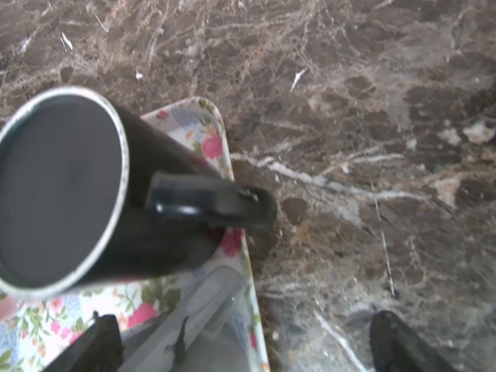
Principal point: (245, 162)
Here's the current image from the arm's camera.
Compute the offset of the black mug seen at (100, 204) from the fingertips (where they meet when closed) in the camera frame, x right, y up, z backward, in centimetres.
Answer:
(-5.3, 3.7, -0.9)
